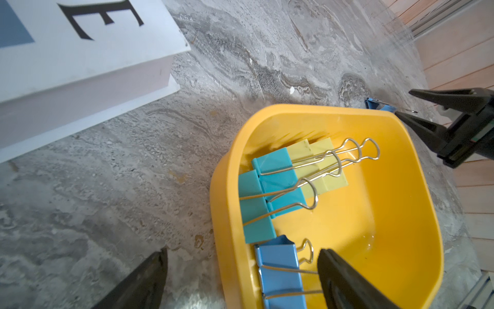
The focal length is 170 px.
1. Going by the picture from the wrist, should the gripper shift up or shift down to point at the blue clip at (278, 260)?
In the camera picture, the vertical way to aim at the blue clip at (278, 260) is down.
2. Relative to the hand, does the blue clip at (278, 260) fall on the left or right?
Aligning the TCP with the blue clip at (278, 260) requires a shift to the right.
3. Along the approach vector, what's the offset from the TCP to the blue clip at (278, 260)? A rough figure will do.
Counting only the direction the gripper points, the blue clip at (278, 260) is ahead of the jaw tips by 2 cm.
